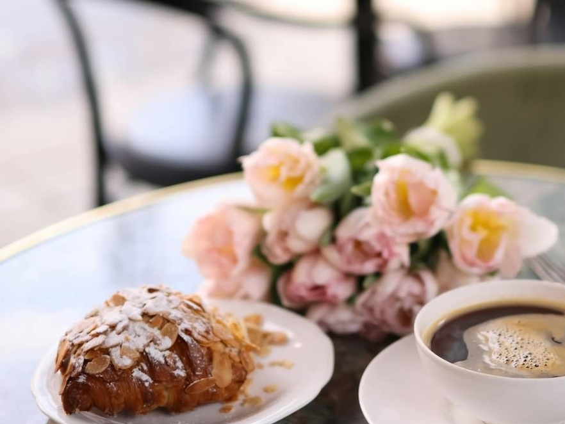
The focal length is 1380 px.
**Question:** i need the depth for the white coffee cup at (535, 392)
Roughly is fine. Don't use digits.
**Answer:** Sixty-three centimetres

